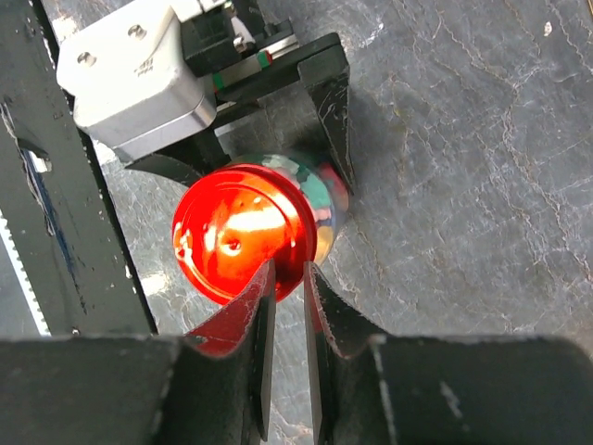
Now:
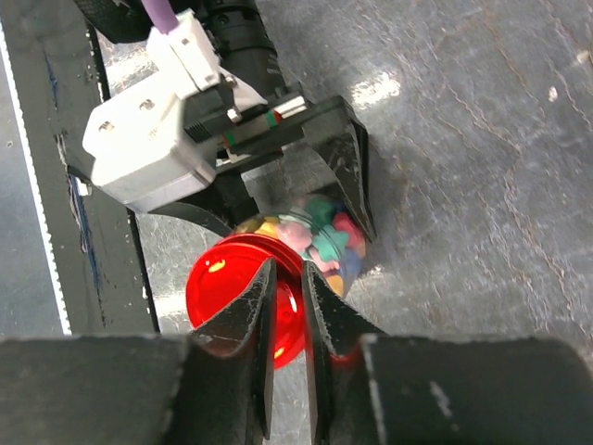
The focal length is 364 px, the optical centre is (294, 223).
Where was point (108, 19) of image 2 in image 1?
moved
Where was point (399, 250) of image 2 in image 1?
[401, 199]
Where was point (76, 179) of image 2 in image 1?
[30, 153]
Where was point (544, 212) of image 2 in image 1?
[540, 149]
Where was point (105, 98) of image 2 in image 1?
[54, 58]
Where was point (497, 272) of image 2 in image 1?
[497, 211]
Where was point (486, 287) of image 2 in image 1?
[488, 228]
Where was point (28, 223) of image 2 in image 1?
out of view
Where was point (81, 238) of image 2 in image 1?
[45, 220]
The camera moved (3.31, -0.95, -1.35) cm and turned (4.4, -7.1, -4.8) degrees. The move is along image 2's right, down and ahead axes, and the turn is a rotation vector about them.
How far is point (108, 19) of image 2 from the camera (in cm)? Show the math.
Same point in image 1: it moved, so can't triangulate
Depth ≈ 16.6 cm
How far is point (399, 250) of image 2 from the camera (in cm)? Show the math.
Same point in image 1: (401, 199)
Lens distortion: small
Corrected for the turn = (401, 199) rotated by (-4.4, 7.1, 4.8) degrees = (452, 238)
Parallax in x = 452 - 399 = 53 px
Pixels from centre = 452 - 294 = 158 px
Depth = (focal length × move right - pixels from centre × move ahead) / parallax = (364 × 3.31 - 158 × (-1.35)) / 53 = (1204.84 - (-213.3)) / 53 = 1418.14 / 53 = 26.8 cm
